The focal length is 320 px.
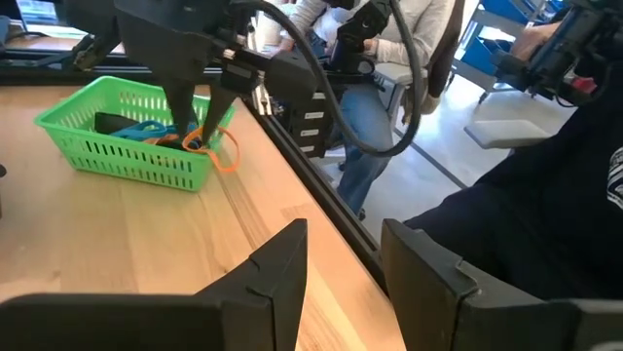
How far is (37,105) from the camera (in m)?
0.376

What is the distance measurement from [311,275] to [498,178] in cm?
77.1

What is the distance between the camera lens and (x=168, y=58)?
0.597 feet

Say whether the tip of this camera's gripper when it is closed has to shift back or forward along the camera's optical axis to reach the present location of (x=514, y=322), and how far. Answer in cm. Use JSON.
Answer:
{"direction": "back", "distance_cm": 6.5}

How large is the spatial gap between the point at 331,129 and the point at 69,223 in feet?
1.752

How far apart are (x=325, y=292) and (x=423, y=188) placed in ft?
5.806

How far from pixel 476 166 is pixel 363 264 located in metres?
2.301

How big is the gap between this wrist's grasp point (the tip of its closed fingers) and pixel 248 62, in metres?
0.177

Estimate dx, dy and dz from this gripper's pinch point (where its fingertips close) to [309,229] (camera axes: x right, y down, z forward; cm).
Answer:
(-1.6, 3.4, 21.7)

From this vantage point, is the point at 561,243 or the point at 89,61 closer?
the point at 89,61

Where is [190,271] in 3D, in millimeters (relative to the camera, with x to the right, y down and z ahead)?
(-102, 76, 257)

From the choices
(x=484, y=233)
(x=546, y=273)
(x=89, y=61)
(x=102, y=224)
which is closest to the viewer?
(x=102, y=224)

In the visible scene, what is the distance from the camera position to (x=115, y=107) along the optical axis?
14.50 inches

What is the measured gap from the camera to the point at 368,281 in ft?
0.965

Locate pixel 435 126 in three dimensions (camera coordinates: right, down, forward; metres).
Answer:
(1.048, -0.453, 2.722)

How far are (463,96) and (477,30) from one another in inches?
27.70

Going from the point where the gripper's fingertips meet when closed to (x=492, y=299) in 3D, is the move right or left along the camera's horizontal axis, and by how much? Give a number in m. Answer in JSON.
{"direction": "right", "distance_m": 0.022}

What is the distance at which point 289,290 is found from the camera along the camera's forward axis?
7.0 centimetres

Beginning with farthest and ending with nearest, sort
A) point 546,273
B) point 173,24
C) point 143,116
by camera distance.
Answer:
point 546,273 > point 143,116 > point 173,24

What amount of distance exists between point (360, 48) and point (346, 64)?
4.3 centimetres

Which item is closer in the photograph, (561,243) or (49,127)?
(49,127)

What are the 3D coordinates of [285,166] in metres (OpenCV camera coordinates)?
(-0.037, -0.016, 0.400)

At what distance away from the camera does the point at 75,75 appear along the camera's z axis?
0.421m

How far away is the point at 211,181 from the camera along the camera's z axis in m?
0.346

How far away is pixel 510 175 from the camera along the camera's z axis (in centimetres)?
83.2

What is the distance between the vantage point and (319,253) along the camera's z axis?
0.306 meters

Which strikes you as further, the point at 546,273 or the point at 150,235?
the point at 546,273
